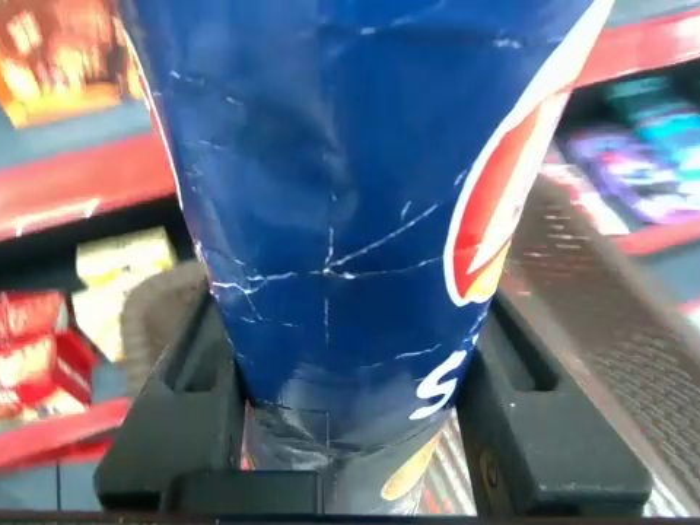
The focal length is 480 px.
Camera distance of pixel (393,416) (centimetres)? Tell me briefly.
Looks like 8.3 centimetres.
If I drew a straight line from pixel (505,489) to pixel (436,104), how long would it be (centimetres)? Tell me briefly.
Just about 6.0 centimetres.
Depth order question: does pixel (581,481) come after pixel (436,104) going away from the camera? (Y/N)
Y
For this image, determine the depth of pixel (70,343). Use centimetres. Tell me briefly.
Pixel (70,343) sits about 56.7 centimetres away.
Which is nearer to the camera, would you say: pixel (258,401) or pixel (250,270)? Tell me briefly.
That would be pixel (250,270).
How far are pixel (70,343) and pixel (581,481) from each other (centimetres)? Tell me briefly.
Roughly 63.1 centimetres in a straight line.
